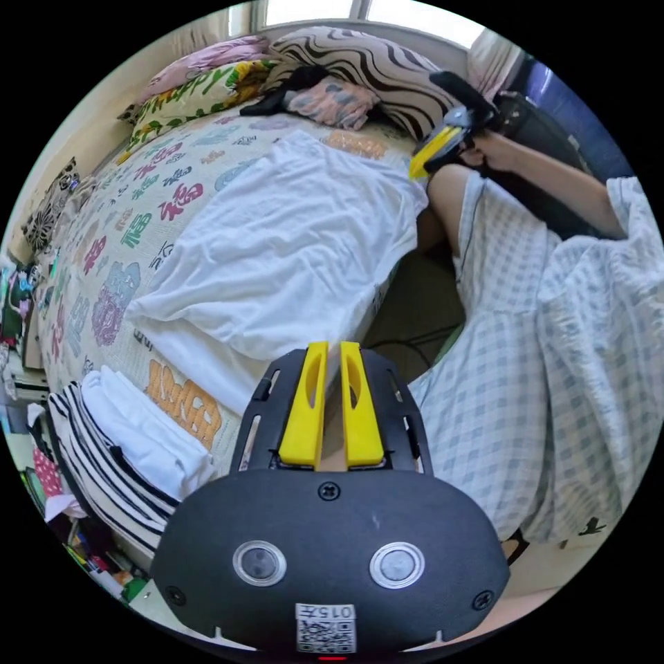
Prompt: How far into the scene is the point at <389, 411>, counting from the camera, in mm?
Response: 77 millimetres.

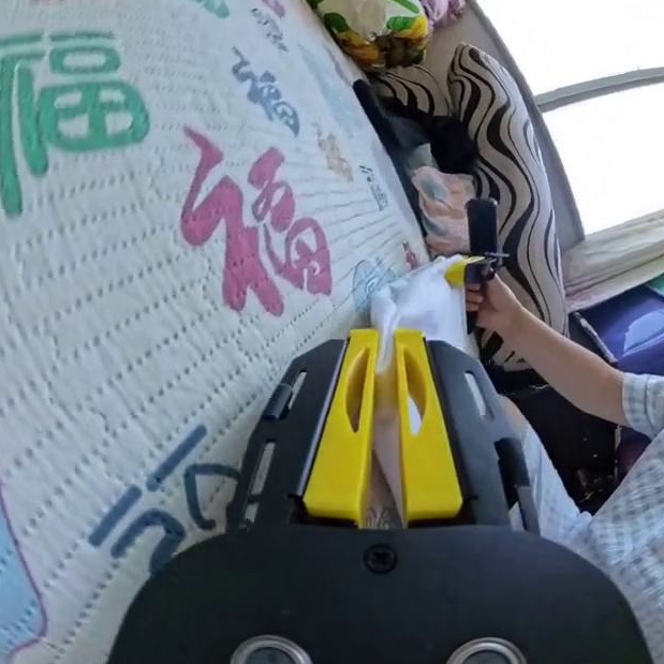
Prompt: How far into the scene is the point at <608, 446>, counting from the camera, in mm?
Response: 652 millimetres.

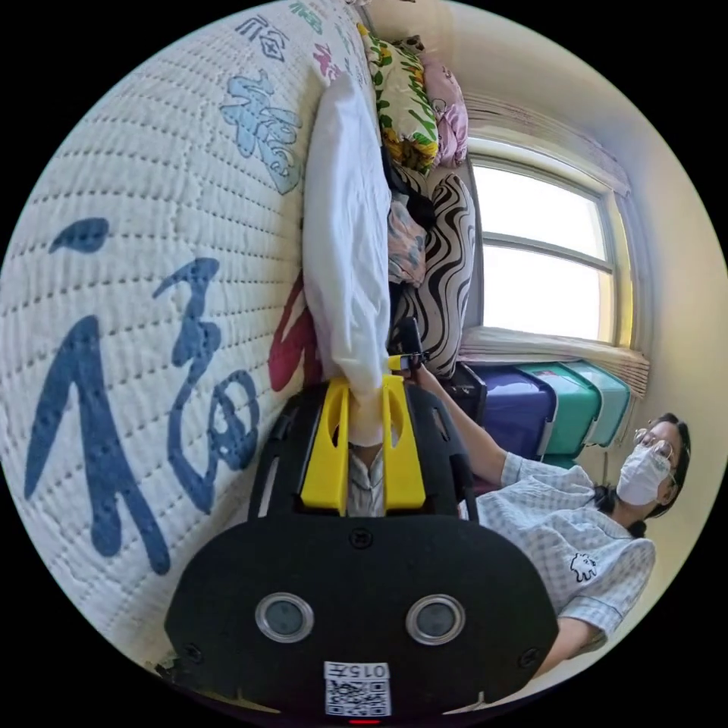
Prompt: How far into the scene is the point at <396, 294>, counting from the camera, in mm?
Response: 770 millimetres.

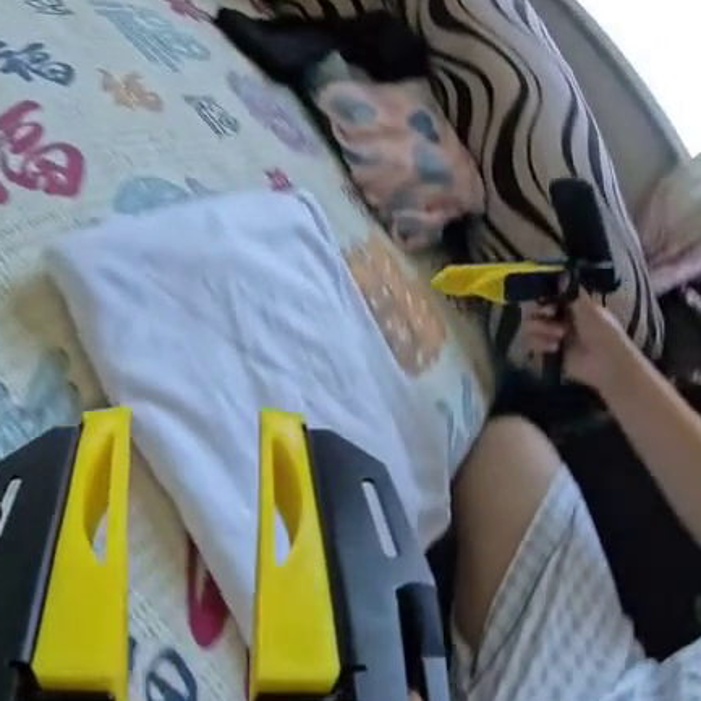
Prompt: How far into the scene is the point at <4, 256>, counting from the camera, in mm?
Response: 218 millimetres.

